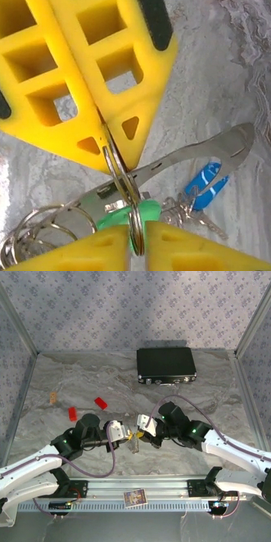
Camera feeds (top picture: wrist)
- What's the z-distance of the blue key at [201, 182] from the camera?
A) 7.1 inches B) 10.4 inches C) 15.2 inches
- B) 10.4 inches
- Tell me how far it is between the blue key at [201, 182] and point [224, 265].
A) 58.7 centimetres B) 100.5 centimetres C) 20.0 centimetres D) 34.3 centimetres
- C) 20.0 centimetres
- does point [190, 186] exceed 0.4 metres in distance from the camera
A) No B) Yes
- A) No
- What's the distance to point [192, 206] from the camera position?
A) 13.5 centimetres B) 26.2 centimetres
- B) 26.2 centimetres
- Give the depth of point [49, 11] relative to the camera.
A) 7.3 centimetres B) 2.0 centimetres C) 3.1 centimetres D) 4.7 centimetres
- A) 7.3 centimetres
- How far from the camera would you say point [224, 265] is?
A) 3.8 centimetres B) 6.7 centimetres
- B) 6.7 centimetres
